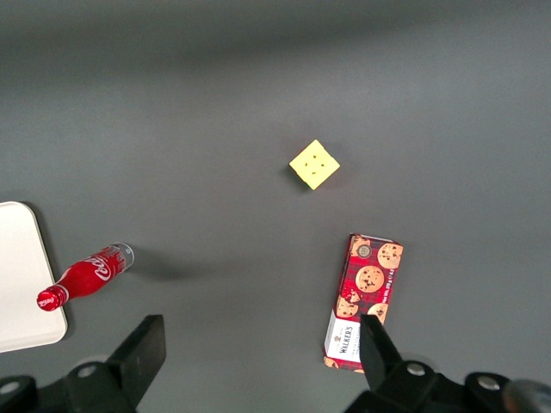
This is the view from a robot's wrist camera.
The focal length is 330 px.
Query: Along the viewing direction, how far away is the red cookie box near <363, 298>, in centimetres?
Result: About 56.1 cm from the camera.
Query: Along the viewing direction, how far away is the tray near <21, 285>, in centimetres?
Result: About 59.6 cm from the camera.
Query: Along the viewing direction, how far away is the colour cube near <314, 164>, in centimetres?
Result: About 51.2 cm from the camera.
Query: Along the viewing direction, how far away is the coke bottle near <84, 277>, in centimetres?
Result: About 46.1 cm from the camera.
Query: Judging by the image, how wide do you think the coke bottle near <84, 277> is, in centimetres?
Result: Close to 5.2 cm.
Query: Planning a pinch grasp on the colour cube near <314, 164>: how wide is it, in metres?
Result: Maybe 0.057 m.
